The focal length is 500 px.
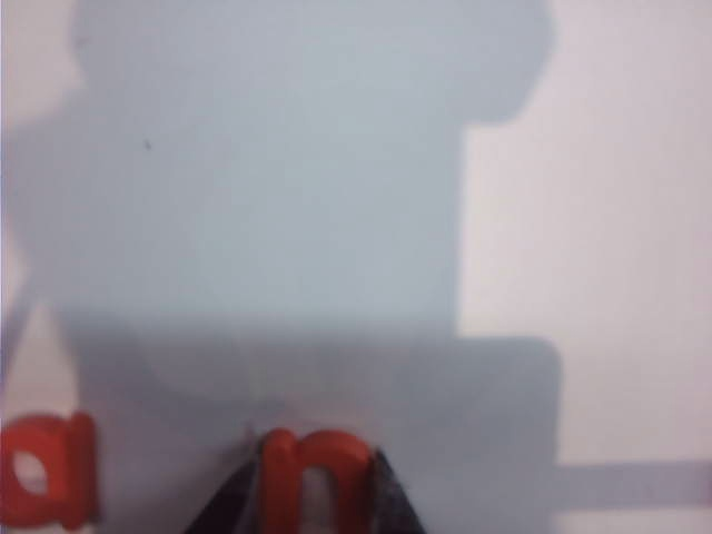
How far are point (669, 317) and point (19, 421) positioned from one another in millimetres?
130

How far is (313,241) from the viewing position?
96 millimetres

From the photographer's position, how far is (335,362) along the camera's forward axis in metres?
0.10

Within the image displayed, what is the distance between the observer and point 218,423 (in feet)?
0.33

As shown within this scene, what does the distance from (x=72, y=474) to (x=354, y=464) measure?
0.06 metres

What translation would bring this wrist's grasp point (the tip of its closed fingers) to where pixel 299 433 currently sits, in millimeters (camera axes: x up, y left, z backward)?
(3, 4, -7)

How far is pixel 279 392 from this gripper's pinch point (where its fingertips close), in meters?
0.01

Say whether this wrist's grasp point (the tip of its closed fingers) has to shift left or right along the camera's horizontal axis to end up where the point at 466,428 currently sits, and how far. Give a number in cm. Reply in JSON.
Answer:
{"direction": "right", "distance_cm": 3.0}

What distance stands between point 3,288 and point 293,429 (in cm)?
6.1

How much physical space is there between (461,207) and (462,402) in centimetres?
4.0

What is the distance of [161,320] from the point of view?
0.320ft

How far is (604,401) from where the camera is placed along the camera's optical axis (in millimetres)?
104

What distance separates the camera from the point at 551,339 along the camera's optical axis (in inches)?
3.99

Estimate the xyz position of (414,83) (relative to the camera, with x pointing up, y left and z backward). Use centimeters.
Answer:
(3.3, -0.9, -9.1)

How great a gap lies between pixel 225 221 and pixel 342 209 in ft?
0.07

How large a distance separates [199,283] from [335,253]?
0.087 feet

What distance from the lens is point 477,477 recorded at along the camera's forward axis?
0.11m

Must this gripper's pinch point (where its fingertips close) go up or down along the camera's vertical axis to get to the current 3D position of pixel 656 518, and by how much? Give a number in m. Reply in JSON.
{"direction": "down", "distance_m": 0.018}

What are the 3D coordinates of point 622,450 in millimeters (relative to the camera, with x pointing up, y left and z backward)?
(-39, -54, -106)

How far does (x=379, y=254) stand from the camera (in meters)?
0.10

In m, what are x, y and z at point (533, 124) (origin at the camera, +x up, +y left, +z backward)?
(0.026, -0.031, -0.093)

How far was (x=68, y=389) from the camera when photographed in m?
0.10
